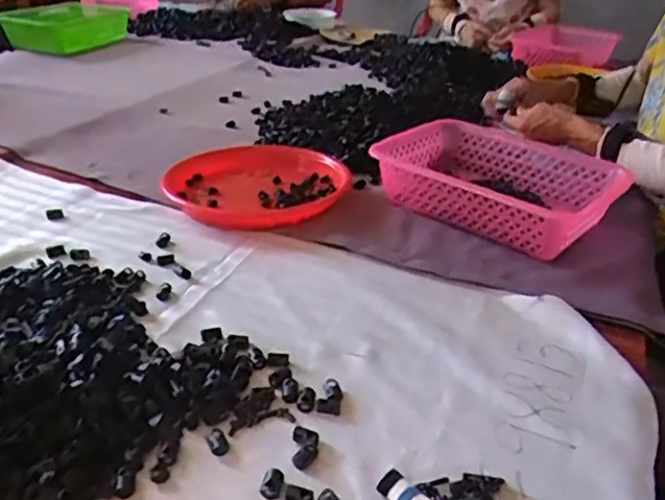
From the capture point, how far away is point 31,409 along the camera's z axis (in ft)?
1.452

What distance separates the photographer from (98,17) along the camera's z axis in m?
1.386

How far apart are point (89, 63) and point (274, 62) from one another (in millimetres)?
372

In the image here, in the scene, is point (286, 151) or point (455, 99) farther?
point (455, 99)

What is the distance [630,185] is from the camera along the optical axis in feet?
2.147

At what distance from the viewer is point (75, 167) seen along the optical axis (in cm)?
90.8

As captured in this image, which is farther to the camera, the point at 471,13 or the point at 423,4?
the point at 423,4

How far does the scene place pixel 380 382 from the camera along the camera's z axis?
0.535 m

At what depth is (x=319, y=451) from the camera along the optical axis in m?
0.469

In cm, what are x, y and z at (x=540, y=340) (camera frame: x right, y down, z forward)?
(18.9, 8.3, 56.6)

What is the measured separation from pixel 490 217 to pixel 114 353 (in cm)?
40.8

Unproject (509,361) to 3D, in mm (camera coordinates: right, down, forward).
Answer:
(156, 98, 547)

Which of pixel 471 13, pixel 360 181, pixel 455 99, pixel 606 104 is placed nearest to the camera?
pixel 606 104

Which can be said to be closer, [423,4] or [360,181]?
[360,181]

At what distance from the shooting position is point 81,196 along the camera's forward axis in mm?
810

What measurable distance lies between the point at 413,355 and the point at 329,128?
0.459 m

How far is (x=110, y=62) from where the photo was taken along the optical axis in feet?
4.167

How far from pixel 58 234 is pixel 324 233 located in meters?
0.309

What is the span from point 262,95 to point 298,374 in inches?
28.60

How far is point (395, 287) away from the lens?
0.645 metres

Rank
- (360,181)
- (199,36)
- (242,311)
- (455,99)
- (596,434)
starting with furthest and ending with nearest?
(199,36) > (455,99) > (360,181) > (242,311) > (596,434)

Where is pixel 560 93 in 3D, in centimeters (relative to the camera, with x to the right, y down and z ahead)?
(29.7, -20.4, 80.7)

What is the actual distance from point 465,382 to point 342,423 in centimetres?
11.4
